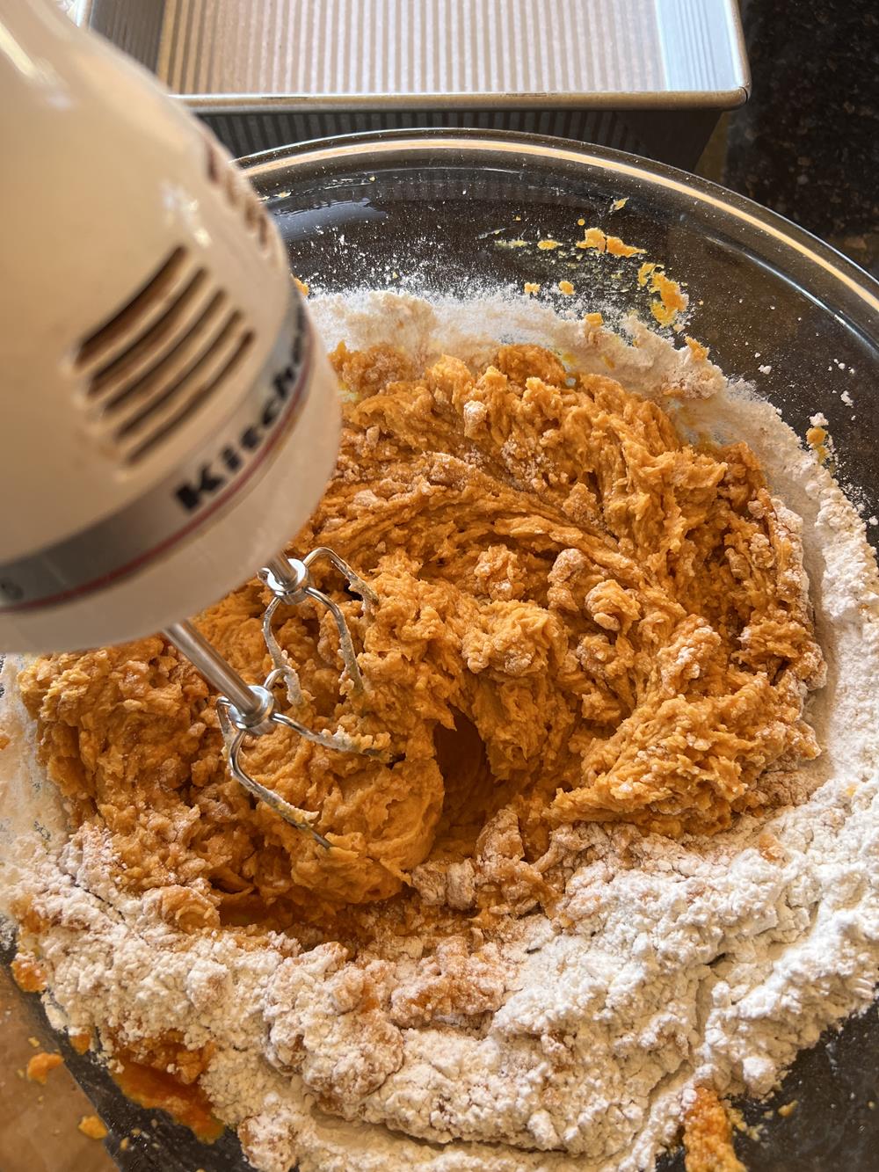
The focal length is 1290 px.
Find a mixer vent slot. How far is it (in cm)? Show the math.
Position in the image: (161, 359)
Edges: (102, 446), (213, 286)
Size in pixels = √((213 - 102)² + (446 - 286)²) = 195 px
Actual size ≈ 3.3 cm
Distance = focal length × actual size / size in pixels = 1290 × 3.3 / 195 = 21.8 cm
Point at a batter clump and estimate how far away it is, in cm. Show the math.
Position in the image: (467, 651)
Edges: (74, 815), (789, 516)
Size in pixels = √((789 - 74)² + (815 - 516)²) = 775 px
Actual size ≈ 23.9 cm
Distance = focal length × actual size / size in pixels = 1290 × 23.9 / 775 = 39.8 cm
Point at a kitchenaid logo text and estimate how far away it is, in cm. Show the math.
Position in the image: (245, 440)
Edges: (186, 510), (301, 337)
Size in pixels = √((301 - 186)² + (510 - 337)²) = 208 px
Actual size ≈ 3.7 cm
Distance = focal length × actual size / size in pixels = 1290 × 3.7 / 208 = 22.9 cm
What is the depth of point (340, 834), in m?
0.382
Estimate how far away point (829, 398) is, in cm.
41.1
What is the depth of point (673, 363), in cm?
42.8
